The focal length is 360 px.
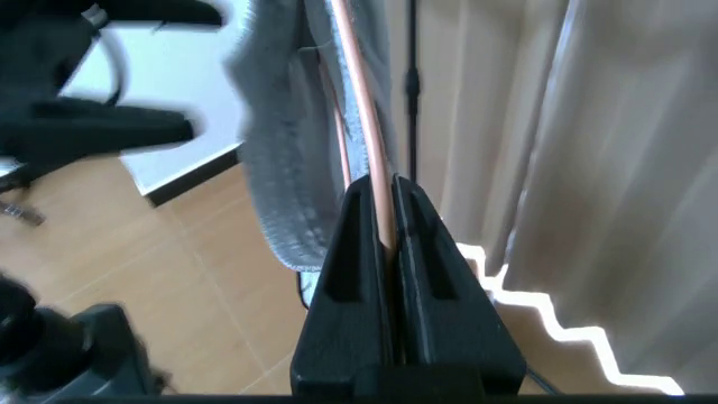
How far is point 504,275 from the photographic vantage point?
1.174 meters

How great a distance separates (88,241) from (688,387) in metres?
2.369

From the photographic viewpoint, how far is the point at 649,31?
1.779 ft

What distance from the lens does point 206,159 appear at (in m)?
2.053

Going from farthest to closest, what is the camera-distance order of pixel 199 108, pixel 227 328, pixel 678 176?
pixel 199 108 > pixel 227 328 > pixel 678 176

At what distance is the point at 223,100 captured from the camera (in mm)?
1952

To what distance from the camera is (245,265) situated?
153.9 cm

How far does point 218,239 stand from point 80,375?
1.247 m

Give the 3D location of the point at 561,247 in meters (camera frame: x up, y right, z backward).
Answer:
(-0.111, 0.525, -0.929)

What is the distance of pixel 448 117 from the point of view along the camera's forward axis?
3.238ft

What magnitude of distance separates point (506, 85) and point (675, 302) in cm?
59.6

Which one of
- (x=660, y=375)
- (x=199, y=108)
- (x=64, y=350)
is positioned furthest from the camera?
(x=199, y=108)

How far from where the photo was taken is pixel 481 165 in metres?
0.948

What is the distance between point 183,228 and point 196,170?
15.82 inches

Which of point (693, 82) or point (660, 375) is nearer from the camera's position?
point (693, 82)

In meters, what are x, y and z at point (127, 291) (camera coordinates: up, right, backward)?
(-0.374, -0.985, -1.558)

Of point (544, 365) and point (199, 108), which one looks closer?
point (544, 365)

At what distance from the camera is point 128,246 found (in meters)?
1.740

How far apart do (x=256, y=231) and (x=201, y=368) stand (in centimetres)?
59.7

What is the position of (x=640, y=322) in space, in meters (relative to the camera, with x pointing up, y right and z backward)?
(-0.293, 0.702, -0.893)

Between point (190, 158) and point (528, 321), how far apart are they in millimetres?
1787

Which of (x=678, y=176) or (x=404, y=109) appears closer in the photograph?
(x=678, y=176)

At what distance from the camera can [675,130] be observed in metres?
0.587
